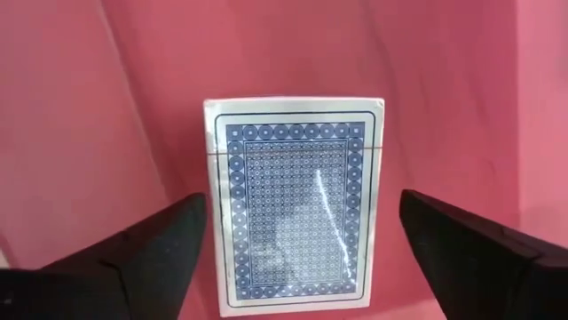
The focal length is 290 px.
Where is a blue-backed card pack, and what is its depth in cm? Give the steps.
Pixel: (293, 204)
Opposite edges: (213, 208), (376, 200)
Size in the image = sqrt((376 - 213)^2 + (208 - 200)^2) = 163 px
Real size ≈ 6.3 cm
Distance = focal length * real size / size in the image = 290 * 6.3 / 163 = 11.2 cm
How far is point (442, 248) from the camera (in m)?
0.083
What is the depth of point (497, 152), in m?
0.139
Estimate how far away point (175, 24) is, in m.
0.115
